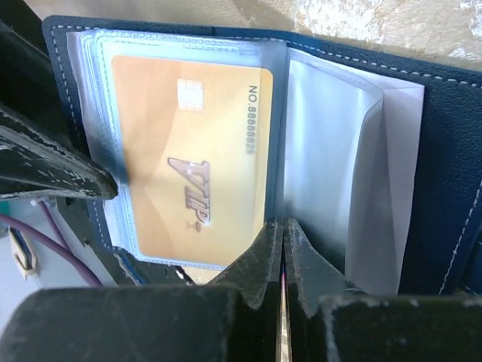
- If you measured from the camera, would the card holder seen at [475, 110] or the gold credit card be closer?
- The card holder.
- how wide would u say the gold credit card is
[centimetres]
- 5.5 cm.
